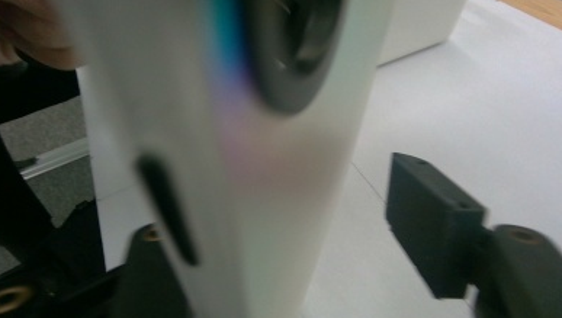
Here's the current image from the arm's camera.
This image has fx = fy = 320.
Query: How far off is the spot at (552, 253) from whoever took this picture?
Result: 0.061 m
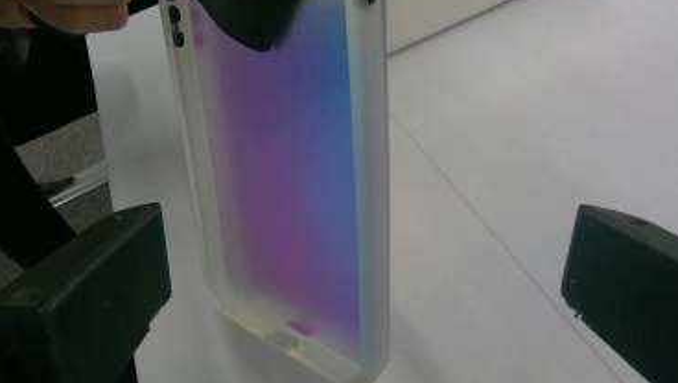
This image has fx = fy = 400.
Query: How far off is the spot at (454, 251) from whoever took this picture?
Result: 0.213 m
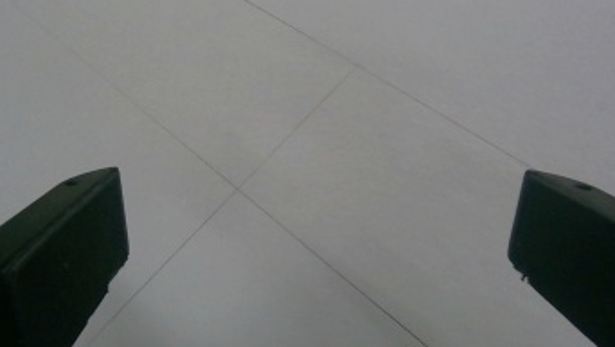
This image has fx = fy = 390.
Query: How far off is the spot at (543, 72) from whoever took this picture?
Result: 0.206 m
